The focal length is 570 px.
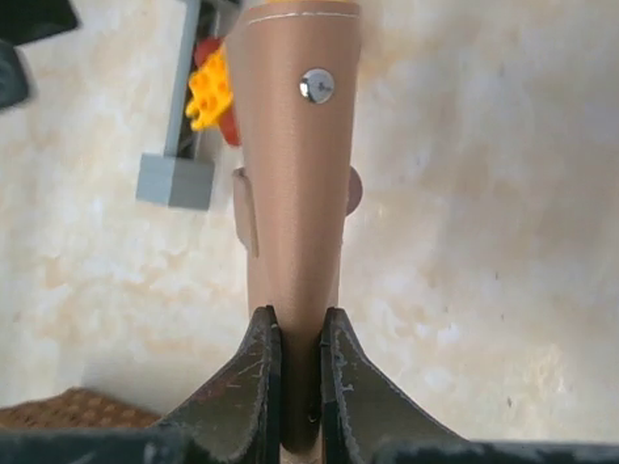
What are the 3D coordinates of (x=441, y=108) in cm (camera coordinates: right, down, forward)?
(6.2, -5.8, 26.7)

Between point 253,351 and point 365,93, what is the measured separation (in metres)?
0.21

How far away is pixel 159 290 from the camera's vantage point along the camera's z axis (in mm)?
382

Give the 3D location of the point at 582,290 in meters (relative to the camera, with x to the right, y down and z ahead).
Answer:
(0.110, 0.024, 0.225)

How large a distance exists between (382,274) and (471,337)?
0.05m

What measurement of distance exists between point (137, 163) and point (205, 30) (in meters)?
0.11

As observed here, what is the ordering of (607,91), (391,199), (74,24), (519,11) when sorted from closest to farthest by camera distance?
(74,24), (607,91), (519,11), (391,199)

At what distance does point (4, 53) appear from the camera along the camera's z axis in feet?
0.38

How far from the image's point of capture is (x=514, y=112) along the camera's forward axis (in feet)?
0.81

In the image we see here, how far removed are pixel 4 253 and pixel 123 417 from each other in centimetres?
23.3

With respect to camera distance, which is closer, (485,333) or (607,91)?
(607,91)

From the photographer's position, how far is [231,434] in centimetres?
7.2

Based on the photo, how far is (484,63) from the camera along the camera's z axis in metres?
0.26

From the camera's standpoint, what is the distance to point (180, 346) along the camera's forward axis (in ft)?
1.21

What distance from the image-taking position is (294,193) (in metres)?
0.12

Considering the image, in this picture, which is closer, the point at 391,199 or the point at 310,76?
the point at 310,76

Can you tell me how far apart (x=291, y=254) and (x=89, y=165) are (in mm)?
364

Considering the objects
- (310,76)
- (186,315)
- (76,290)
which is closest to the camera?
(310,76)

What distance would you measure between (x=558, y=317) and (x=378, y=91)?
5.46 inches

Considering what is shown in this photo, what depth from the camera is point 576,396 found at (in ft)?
0.74

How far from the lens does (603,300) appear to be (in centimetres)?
22.0

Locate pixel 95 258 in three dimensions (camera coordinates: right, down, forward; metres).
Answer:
(-0.161, 0.020, 0.428)

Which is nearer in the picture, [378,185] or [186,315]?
[378,185]
